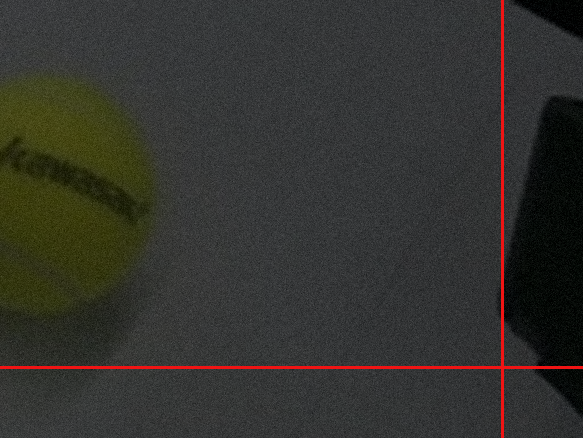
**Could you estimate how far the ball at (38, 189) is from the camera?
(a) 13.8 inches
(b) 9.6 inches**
b

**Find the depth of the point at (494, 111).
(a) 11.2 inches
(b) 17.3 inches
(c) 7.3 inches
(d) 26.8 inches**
b

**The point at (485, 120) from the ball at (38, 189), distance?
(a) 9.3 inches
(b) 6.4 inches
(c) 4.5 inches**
a

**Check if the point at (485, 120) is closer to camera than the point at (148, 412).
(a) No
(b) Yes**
a

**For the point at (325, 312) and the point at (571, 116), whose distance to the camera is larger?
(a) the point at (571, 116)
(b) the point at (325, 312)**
b

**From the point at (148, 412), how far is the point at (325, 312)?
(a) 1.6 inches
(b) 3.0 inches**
b

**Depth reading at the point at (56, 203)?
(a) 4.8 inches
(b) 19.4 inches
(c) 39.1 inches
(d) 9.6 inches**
d

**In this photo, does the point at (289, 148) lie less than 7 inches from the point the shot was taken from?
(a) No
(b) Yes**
a

